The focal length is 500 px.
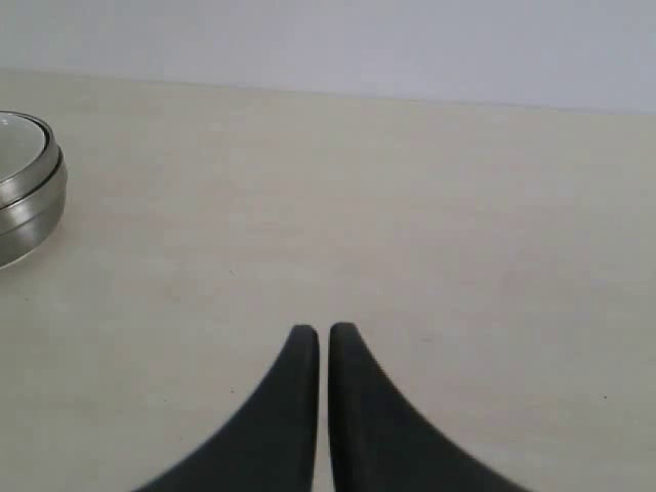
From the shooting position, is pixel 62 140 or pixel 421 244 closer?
pixel 421 244

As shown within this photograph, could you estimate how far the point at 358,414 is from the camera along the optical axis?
3.10 inches

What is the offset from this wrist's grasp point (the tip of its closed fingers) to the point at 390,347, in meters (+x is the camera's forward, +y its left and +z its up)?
(0.211, -0.042, -0.048)

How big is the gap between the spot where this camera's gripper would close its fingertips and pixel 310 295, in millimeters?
249

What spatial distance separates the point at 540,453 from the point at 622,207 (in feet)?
0.95

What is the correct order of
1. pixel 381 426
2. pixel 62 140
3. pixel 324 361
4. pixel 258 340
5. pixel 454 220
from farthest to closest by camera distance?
pixel 62 140
pixel 454 220
pixel 258 340
pixel 324 361
pixel 381 426

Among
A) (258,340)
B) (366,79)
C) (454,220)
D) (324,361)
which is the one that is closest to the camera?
(324,361)

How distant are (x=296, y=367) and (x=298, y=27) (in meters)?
0.59

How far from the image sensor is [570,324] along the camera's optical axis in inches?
13.91

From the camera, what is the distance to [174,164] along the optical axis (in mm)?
513

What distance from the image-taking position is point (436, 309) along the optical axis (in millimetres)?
362

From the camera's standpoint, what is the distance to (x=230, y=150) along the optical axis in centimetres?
54.0

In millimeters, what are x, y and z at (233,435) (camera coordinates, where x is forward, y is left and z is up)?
(72, 13, -30)

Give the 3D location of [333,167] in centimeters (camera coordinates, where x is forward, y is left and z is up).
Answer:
(51.9, -0.7, 6.0)

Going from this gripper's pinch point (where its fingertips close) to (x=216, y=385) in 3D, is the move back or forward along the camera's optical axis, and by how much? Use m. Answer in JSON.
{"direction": "forward", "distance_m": 0.185}

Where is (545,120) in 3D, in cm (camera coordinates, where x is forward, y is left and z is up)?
(62.4, -26.9, 12.9)

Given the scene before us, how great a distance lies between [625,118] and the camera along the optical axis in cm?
63.5

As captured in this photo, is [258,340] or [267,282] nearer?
[258,340]

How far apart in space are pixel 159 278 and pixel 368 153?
0.874 ft

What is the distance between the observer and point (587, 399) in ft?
1.00

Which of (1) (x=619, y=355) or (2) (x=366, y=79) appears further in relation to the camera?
(2) (x=366, y=79)

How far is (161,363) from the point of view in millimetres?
317

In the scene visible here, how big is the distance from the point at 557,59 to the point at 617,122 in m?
0.11

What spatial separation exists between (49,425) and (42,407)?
0.048 ft

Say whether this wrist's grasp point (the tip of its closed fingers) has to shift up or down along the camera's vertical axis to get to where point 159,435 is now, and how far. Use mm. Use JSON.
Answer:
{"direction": "down", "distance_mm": 83}

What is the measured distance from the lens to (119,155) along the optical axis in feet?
1.72

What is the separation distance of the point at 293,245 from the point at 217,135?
0.21 meters
